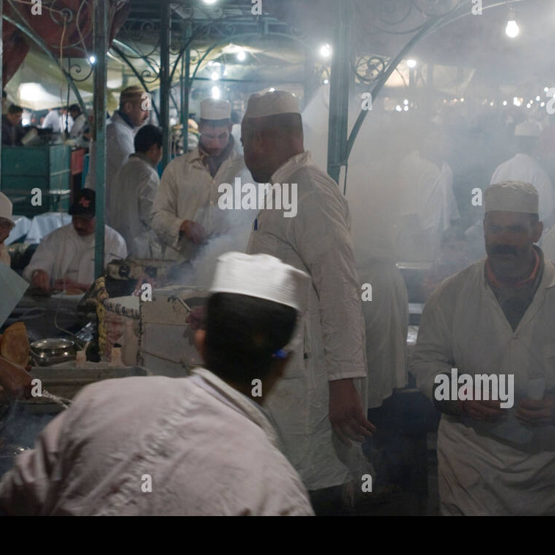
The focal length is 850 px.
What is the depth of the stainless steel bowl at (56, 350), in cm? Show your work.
Opposite edges: (30, 355), (77, 348)
Physical size ≈ 24.7 cm
Apparent size = √((77 - 30)² + (355 - 348)²) = 48 px
Distance = focal length × physical size / apparent size = 850 × 24.7 / 48 = 437.4 cm
